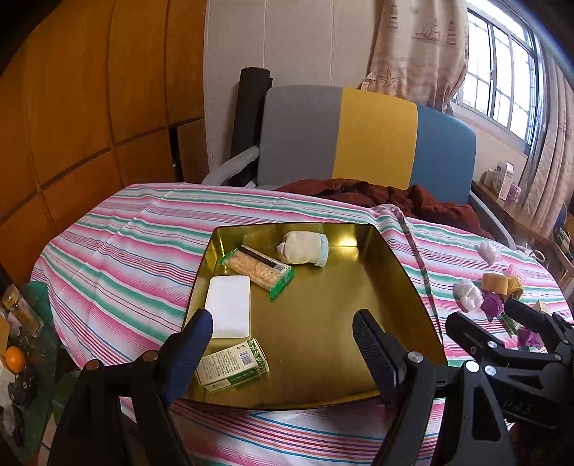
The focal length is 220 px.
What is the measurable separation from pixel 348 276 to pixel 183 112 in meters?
1.281

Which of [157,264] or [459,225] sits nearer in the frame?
[157,264]

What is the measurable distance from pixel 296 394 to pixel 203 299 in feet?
0.538

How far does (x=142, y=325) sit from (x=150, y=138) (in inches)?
38.88

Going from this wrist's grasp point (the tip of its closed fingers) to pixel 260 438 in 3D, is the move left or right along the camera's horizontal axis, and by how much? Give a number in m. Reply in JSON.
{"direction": "left", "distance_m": 0.021}

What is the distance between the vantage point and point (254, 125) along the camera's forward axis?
3.436 feet

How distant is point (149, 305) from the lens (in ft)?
0.925

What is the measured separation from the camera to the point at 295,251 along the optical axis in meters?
0.333

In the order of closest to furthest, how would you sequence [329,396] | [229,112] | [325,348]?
[329,396] → [325,348] → [229,112]

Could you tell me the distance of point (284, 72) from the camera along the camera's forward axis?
37.90 inches

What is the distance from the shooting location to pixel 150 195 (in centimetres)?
58.5

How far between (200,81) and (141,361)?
5.172 feet

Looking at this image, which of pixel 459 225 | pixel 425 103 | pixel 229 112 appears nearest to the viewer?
pixel 459 225

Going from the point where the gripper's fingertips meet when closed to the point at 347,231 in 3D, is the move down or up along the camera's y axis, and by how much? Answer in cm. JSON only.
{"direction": "up", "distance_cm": 6.9}

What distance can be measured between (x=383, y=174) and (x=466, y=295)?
0.780 metres

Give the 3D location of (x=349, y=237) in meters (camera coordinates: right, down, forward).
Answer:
(0.118, -0.023, 0.376)

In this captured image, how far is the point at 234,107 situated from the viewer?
1173 millimetres

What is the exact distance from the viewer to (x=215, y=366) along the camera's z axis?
0.618ft

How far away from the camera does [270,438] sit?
15.9 centimetres

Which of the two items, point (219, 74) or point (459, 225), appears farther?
point (219, 74)

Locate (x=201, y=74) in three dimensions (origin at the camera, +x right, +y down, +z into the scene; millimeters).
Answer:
(-521, -1138, 1019)

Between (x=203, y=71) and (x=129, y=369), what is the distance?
162.5 cm

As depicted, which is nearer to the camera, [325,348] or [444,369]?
[444,369]

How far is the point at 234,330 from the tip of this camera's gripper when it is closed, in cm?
14.2

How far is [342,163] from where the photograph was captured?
3.104 ft

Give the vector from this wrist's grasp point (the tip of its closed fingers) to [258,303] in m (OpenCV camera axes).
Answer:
(-0.032, 0.038, 0.169)

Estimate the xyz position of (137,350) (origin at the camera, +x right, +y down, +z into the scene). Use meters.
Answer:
(-0.189, 0.130, 0.223)
